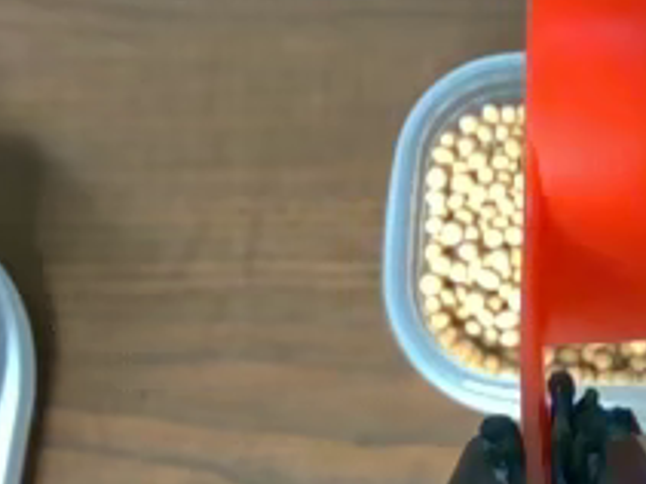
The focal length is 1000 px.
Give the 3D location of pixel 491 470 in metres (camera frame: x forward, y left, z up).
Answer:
(0.092, -0.016, -0.021)

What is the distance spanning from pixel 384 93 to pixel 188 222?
9.2 centimetres

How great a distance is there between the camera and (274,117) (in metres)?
0.413

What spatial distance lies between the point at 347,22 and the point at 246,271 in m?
0.113

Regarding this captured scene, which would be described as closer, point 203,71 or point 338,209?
point 338,209

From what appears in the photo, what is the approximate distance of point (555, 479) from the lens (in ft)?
0.285

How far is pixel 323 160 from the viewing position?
0.403 metres

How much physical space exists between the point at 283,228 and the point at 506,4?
0.131m

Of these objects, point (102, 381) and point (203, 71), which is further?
point (203, 71)

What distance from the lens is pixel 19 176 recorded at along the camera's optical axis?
0.427 metres

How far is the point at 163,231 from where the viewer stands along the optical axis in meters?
0.406

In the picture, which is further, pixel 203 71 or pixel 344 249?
pixel 203 71

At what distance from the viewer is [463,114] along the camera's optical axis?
32.6cm

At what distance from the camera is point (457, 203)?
31.9cm

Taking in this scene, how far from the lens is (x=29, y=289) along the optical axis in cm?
40.9

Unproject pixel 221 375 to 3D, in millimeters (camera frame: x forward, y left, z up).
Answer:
(382, 34, -48)

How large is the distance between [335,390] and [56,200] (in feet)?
0.452

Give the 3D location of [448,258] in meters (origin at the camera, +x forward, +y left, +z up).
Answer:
(0.313, -0.040, -0.005)

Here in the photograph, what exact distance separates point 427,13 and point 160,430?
0.636 feet

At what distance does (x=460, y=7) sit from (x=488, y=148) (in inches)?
4.37

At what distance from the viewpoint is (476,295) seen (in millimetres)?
310
